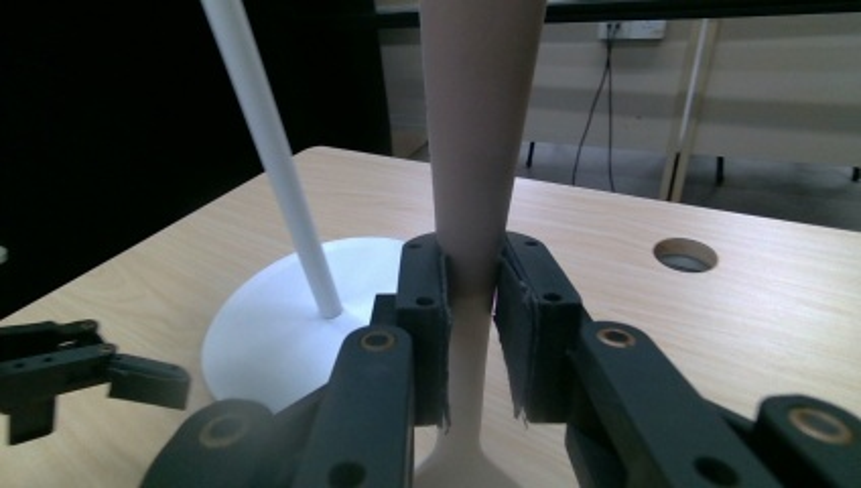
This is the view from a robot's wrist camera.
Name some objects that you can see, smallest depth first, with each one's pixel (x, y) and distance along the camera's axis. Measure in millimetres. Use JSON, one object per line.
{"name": "white round-base stand", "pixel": [271, 344], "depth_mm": 343}
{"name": "white power outlet", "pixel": [630, 29], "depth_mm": 1200}

